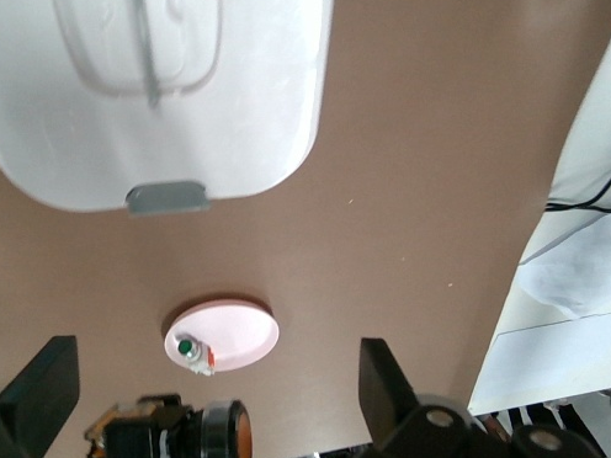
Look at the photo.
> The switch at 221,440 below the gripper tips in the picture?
yes
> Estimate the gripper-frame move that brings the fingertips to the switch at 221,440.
left: 0.6cm, down: 9.6cm, forward: 10.3cm
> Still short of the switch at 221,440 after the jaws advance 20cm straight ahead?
no
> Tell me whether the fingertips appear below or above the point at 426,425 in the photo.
above
